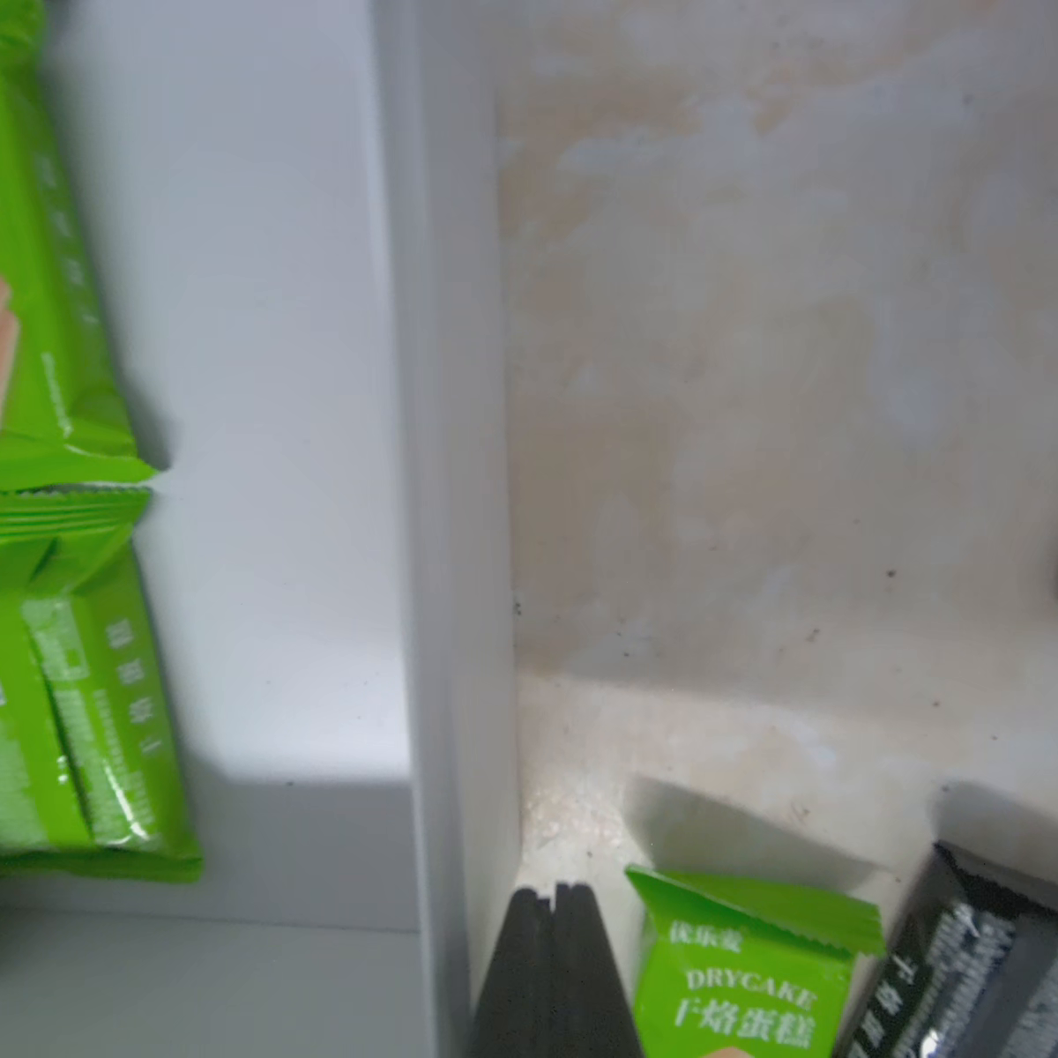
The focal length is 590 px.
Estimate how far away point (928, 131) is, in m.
0.103
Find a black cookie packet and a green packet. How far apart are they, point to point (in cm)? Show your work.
Black cookie packet: pixel (1019, 972), depth: about 11.8 cm
Green packet: pixel (755, 945), depth: about 12.1 cm
Offset across the image: about 5.2 cm
Depth offset = 12.1 - 11.8 = 0.3 cm
Total distance = sqrt(offset across the image^2 + depth offset^2) = sqrt(5.2^2 + 0.3^2) = 5.2 cm
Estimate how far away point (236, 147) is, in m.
0.106
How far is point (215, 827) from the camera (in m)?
0.142
